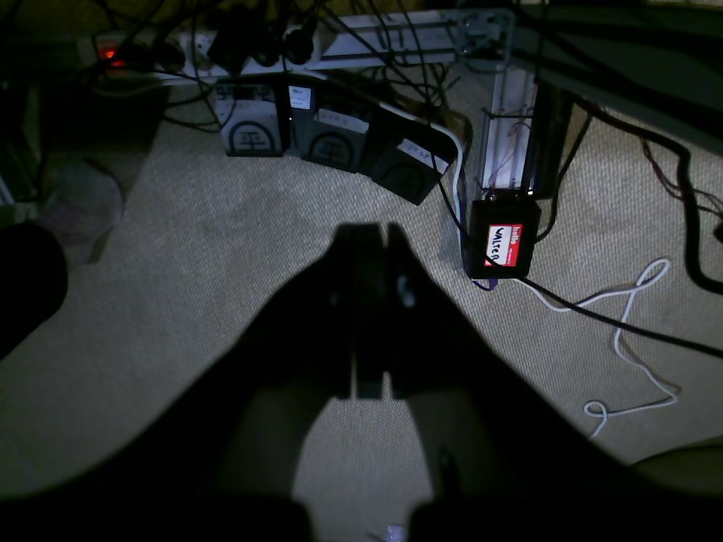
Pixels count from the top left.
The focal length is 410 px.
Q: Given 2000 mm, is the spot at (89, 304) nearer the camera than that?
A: Yes.
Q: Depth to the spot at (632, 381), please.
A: 982 mm.
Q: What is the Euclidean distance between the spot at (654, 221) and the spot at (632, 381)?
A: 436 mm.
